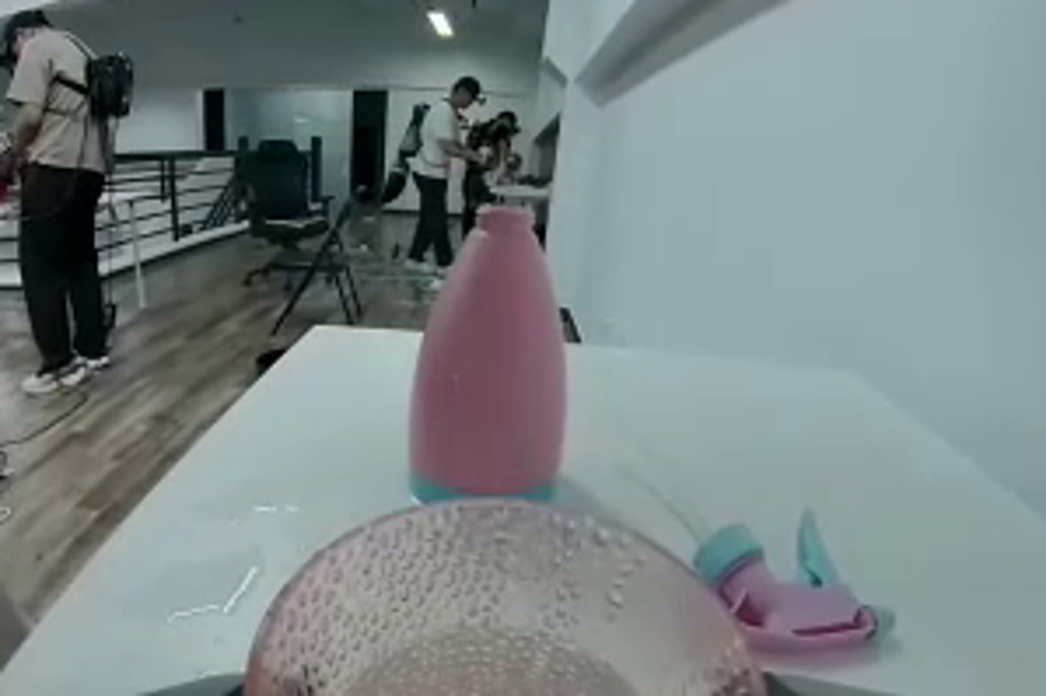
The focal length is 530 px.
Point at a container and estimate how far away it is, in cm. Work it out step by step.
Pixel: (484, 361)
Edge pixels: (418, 353), (564, 353)
Apparent size = 564 - 418 = 146 px
Actual size ≈ 7.5 cm
Distance from the camera = focal length * actual size / apparent size = 530 * 7.5 / 146 = 27.2 cm
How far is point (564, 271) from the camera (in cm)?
351.3
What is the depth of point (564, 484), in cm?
30.7
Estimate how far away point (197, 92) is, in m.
4.067
